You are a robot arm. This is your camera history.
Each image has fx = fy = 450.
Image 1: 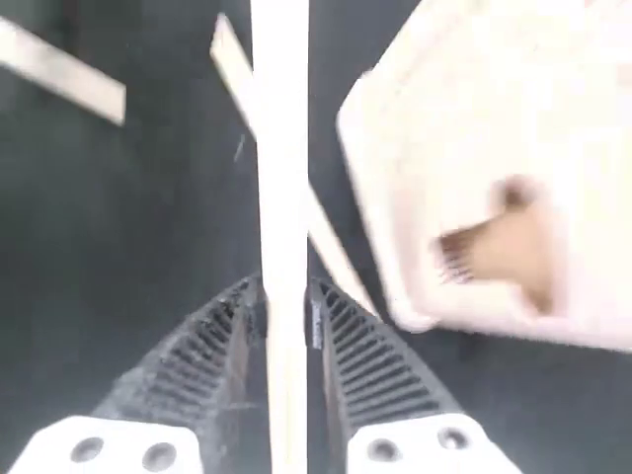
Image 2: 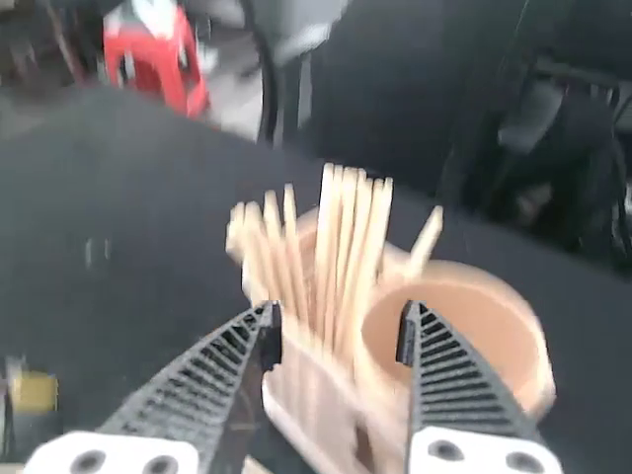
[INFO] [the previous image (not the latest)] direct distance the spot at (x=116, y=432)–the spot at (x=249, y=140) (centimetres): 18.0
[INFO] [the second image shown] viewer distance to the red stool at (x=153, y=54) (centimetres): 147.9
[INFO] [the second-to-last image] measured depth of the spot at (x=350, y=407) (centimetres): 8.6
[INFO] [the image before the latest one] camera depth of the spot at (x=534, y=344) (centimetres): 26.8
